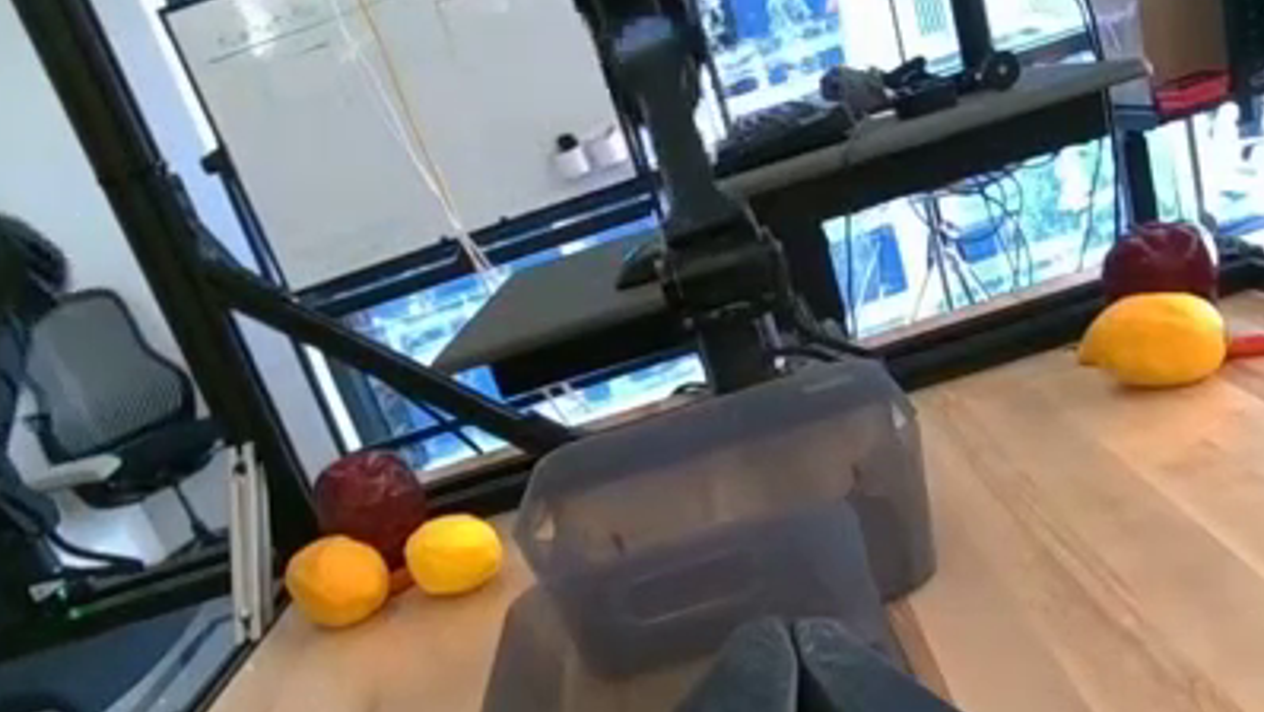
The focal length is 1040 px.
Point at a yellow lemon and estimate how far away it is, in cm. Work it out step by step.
Position in the image: (455, 548)
Edge pixels: (404, 554), (500, 554)
Size in pixels = 500 − 404 = 96 px
Actual size ≈ 6.0 cm
Depth = focal length × actual size / size in pixels = 1040 × 6.0 / 96 = 65.0 cm
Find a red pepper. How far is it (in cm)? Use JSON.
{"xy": [1252, 344], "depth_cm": 62.0}
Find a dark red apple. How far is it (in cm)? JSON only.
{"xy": [1163, 259], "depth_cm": 64.8}
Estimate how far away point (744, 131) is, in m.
1.133
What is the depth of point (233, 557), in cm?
71.7
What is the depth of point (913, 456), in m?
0.469
